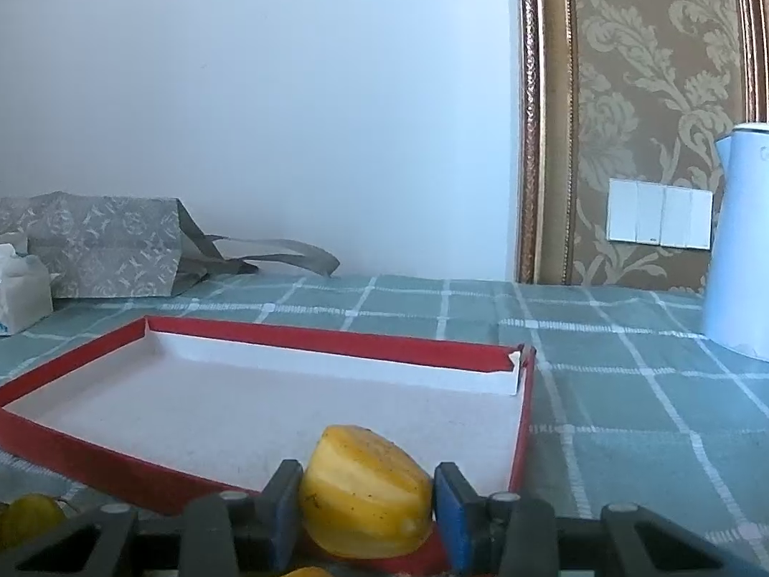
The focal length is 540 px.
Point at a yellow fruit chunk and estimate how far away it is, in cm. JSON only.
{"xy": [366, 502], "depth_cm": 12.7}
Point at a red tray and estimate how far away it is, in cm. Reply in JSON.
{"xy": [255, 462], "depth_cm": 28.7}
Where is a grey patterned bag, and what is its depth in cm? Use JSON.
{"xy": [97, 243], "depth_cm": 58.3}
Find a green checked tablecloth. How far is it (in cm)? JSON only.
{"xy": [707, 462], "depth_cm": 27.3}
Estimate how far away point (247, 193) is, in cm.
84.3
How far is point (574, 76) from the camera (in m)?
0.636
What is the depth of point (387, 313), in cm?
54.0
